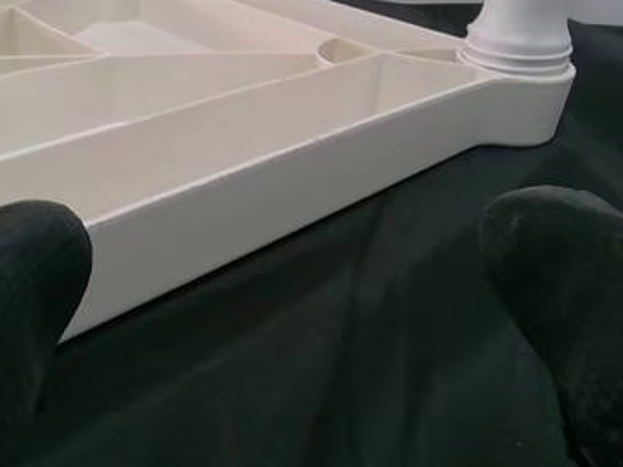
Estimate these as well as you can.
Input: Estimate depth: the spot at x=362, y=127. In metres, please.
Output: 0.234 meters
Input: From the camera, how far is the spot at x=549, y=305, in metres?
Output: 0.092 meters
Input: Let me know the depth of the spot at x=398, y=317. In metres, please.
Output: 0.205 meters
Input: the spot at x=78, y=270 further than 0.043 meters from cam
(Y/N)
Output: Y
